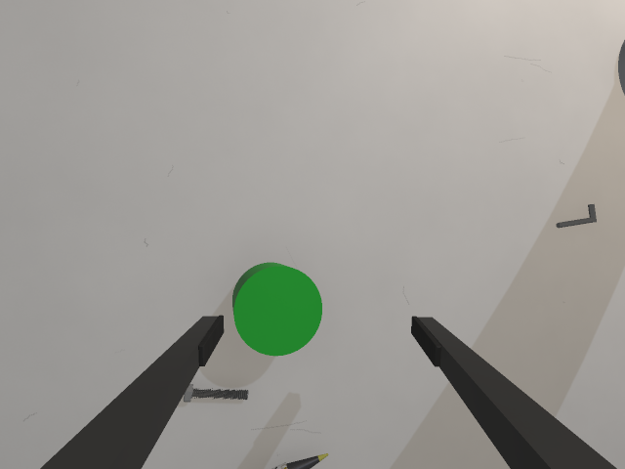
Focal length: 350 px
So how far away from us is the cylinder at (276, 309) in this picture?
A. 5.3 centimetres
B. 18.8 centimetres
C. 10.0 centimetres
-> B.
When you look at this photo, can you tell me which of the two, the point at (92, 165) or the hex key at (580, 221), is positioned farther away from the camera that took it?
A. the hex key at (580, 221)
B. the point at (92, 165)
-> A.
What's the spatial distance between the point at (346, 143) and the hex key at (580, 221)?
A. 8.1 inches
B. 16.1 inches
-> A.
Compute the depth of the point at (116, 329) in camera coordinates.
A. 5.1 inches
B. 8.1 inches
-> B.
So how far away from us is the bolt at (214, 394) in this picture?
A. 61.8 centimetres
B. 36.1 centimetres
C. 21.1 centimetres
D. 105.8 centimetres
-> C.
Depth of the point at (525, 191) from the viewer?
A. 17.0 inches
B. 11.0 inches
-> B.
